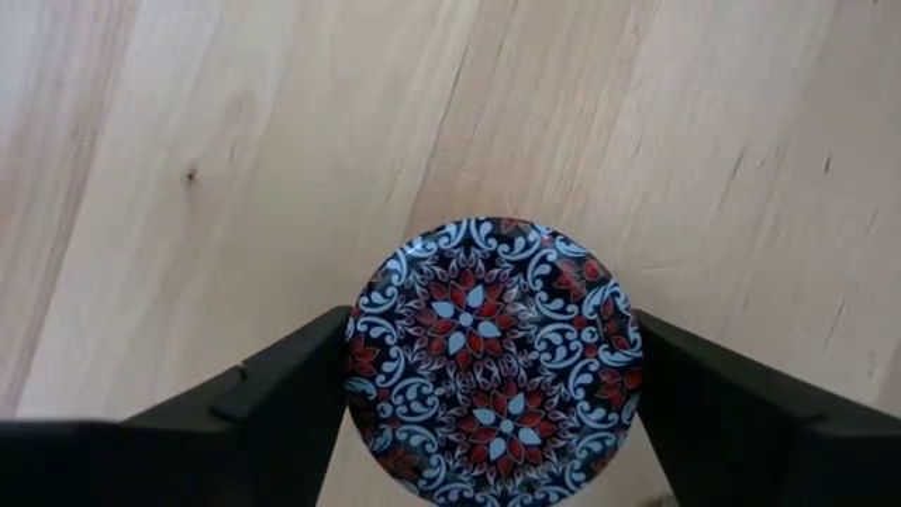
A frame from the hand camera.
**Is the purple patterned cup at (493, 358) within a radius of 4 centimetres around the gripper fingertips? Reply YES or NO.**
YES.

